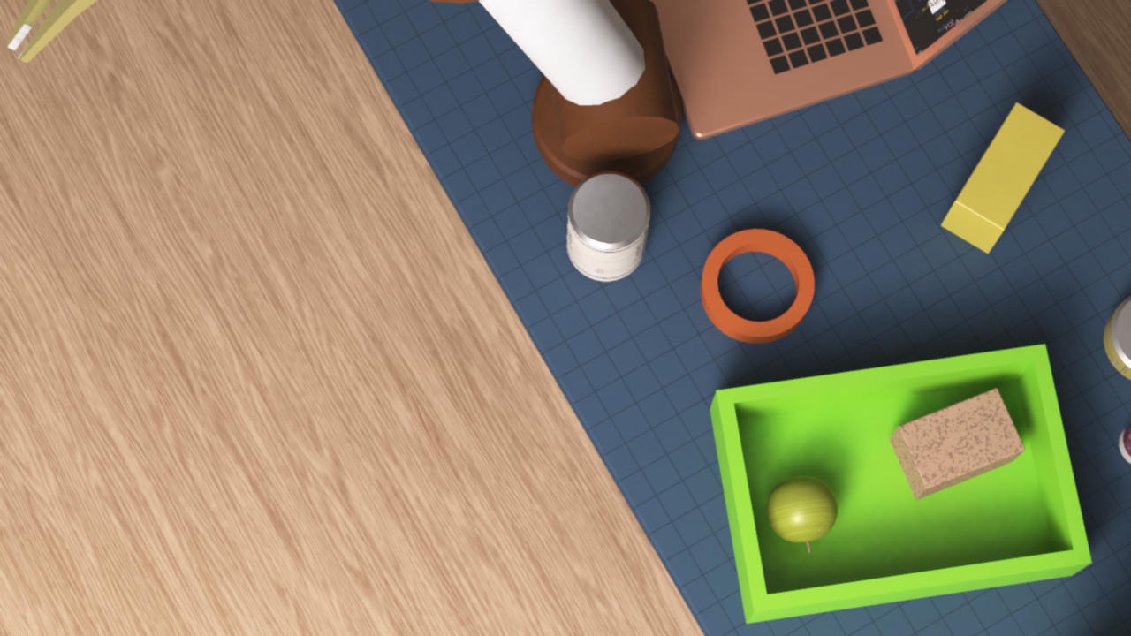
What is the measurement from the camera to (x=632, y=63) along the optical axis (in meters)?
1.879

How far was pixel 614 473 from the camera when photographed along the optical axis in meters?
1.984

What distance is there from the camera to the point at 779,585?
195.3 cm

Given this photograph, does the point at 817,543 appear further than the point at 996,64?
No

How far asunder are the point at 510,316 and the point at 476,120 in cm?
70.1

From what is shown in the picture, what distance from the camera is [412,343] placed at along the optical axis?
273.6cm

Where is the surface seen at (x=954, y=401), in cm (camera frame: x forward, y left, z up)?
(200.1, -36.0, -7.7)

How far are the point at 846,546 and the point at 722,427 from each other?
0.166m

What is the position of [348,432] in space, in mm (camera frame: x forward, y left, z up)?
(2704, 272, -143)

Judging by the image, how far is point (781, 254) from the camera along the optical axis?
6.641 ft

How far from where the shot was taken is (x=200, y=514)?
267.5cm

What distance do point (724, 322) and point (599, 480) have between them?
2.397 feet

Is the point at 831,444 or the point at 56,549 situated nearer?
the point at 831,444

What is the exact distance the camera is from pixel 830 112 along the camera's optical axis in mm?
2078

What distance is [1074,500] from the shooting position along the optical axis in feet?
6.246

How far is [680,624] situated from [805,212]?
30.18 inches

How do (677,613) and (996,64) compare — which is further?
(677,613)
